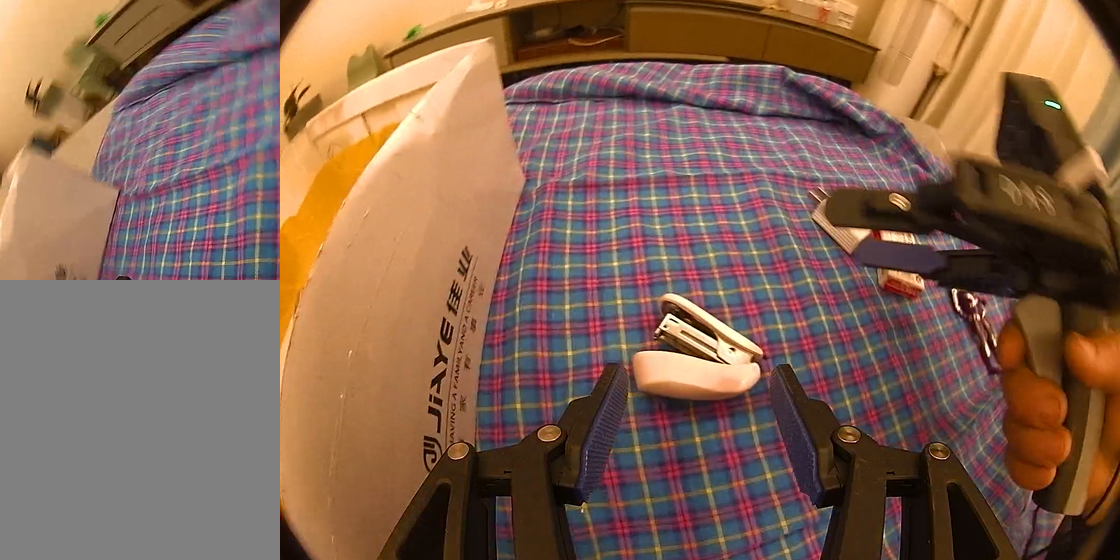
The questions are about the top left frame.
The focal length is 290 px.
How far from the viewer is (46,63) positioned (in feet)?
7.870

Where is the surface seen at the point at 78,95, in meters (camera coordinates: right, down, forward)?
(-0.487, -0.357, 2.179)

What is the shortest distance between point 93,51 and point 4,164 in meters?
3.278

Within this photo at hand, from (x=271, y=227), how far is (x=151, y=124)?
216mm

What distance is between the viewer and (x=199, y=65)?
0.309m

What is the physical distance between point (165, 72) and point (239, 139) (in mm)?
173

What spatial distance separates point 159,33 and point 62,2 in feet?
2.754

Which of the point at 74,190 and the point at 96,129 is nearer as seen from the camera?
the point at 74,190

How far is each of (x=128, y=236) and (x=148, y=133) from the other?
12.6 cm

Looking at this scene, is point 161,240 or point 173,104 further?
point 173,104

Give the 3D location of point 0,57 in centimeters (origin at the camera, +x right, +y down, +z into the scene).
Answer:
(-135.0, -83.1, 242.5)

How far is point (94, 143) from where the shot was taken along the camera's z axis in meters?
0.502

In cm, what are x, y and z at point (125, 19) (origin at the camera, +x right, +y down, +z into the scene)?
(-11.1, -67.5, 150.7)

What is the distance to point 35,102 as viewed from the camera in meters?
2.462

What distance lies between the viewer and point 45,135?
3433mm

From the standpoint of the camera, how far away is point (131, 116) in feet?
1.313

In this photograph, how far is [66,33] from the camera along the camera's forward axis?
81.98 inches

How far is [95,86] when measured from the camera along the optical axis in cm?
205.2

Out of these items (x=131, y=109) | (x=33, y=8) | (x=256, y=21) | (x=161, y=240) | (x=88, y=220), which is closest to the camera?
(x=161, y=240)

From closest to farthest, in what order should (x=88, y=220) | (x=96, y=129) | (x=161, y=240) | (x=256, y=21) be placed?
1. (x=161, y=240)
2. (x=256, y=21)
3. (x=88, y=220)
4. (x=96, y=129)

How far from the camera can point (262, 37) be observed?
243mm

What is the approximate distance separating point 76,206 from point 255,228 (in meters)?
0.196
